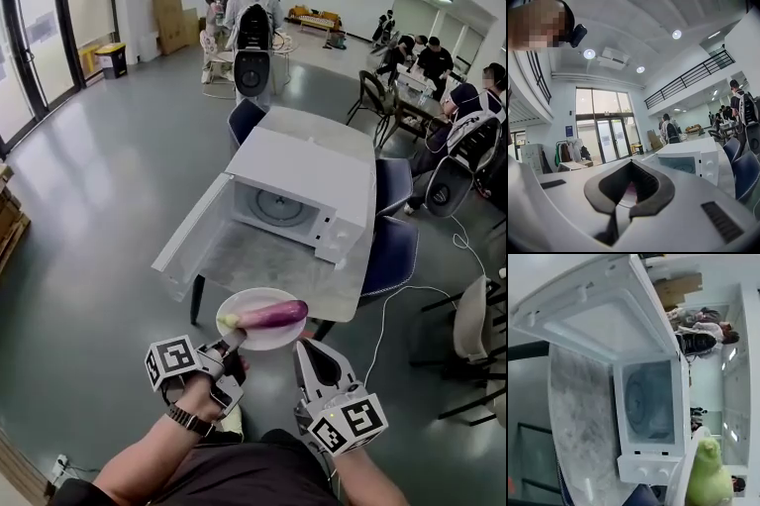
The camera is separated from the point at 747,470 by 3283 millimetres.
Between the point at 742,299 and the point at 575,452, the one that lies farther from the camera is the point at 742,299.
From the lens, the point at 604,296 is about 240 millimetres away.
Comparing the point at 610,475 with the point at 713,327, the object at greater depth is the point at 713,327.
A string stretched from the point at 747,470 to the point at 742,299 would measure 5050 millimetres.
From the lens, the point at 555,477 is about 1040 millimetres away.
